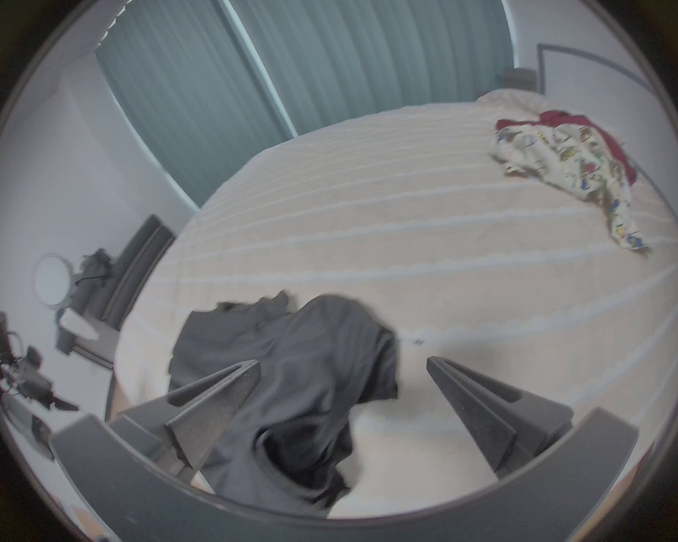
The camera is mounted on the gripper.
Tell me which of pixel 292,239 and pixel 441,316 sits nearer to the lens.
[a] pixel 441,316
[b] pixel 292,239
a

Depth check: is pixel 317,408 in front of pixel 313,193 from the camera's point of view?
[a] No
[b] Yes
b

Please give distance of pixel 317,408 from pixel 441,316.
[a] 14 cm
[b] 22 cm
a

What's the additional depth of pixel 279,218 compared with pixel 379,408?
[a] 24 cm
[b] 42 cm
a

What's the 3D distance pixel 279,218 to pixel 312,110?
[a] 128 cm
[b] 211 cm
a

